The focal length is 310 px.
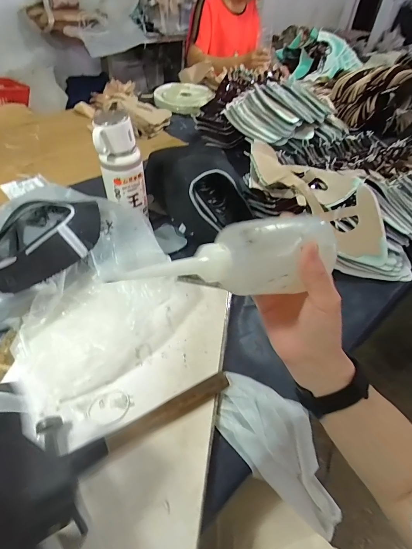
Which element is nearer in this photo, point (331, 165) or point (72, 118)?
point (331, 165)

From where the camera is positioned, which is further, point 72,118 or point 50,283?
point 72,118

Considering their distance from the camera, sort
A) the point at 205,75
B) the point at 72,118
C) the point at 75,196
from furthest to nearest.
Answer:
the point at 205,75
the point at 72,118
the point at 75,196

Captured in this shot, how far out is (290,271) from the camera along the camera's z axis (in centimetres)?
24.9

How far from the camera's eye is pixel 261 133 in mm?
818

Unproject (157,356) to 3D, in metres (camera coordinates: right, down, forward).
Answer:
(-0.073, 0.124, 0.467)

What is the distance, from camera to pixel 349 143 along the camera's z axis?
89.4 cm

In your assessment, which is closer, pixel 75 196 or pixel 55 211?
pixel 55 211

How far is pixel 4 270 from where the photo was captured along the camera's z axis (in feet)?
1.363

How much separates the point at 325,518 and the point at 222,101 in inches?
37.85

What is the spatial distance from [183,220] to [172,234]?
4.0cm

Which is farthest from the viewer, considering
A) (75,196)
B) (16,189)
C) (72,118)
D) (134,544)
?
(72,118)

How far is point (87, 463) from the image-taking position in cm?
35.2

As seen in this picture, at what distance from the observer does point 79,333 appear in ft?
1.520

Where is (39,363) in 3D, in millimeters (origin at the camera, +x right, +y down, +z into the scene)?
(-234, 125, 436)

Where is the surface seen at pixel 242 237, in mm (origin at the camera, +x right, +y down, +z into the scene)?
(27, -28, 230)

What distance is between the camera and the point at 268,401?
1.411 ft

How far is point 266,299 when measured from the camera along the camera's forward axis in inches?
11.79

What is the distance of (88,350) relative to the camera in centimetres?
44.9

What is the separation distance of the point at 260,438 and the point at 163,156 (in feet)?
1.926

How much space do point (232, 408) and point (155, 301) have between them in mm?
199

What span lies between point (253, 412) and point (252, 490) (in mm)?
137

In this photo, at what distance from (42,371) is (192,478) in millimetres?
246
